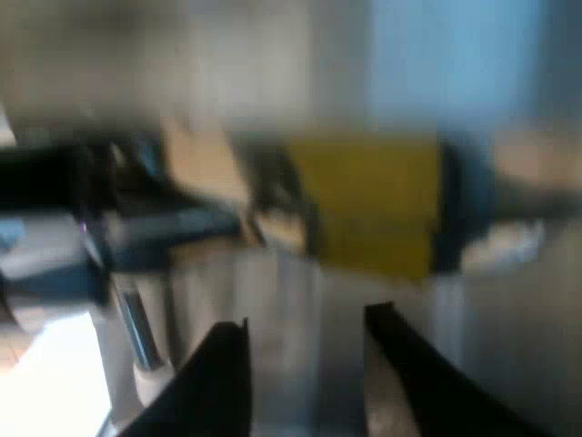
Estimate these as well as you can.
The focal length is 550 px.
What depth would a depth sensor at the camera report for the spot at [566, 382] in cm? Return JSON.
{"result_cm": 18.8}

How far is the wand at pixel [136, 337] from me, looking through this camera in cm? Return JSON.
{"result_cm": 18.8}

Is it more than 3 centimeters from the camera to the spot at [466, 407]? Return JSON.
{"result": true}

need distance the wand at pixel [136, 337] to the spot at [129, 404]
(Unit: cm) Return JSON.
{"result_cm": 5.0}

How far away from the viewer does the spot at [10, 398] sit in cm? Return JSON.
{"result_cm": 23.9}

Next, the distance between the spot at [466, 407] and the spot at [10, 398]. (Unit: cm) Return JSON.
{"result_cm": 22.6}

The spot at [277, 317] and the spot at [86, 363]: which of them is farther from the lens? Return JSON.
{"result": "spot at [86, 363]"}

